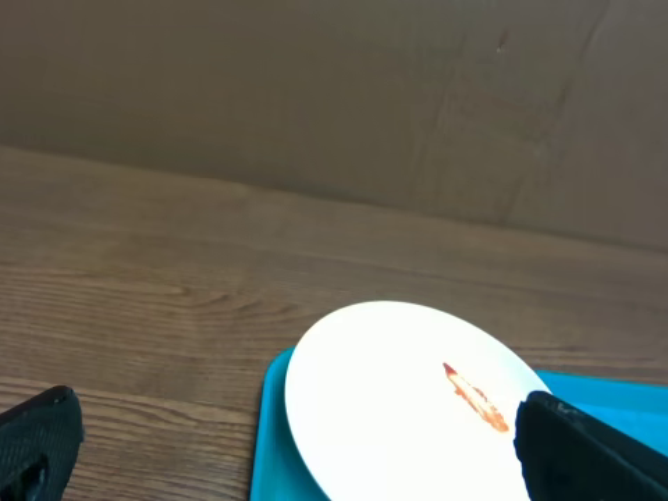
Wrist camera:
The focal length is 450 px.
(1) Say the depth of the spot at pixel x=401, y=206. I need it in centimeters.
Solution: approximately 63.7 centimeters
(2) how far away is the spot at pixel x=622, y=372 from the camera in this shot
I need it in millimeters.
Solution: approximately 415 millimeters
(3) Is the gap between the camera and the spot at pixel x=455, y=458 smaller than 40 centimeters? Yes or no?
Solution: yes
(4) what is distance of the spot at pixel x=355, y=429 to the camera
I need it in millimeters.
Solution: approximately 291 millimeters
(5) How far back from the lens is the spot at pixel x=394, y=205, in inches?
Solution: approximately 25.0 inches
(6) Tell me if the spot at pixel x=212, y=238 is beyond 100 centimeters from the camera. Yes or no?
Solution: no
